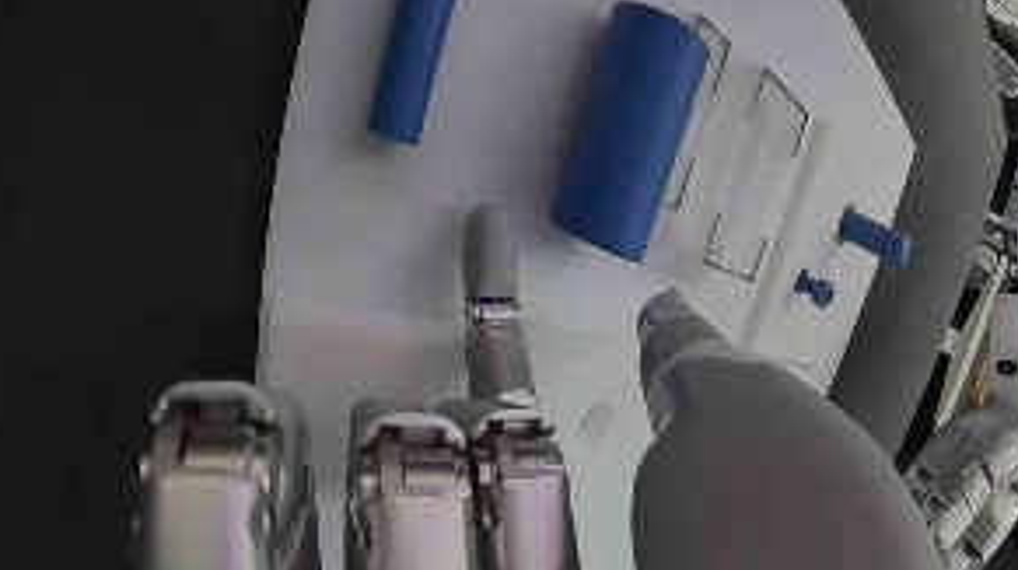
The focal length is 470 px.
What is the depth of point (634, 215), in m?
0.134
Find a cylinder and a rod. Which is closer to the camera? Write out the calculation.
Cylinder: pixel (634, 127), depth: about 12.7 cm
Rod: pixel (421, 15), depth: about 9.8 cm
Depths: 9.8 < 12.7
Closer: rod
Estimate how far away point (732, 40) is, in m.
0.168
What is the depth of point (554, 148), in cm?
14.5
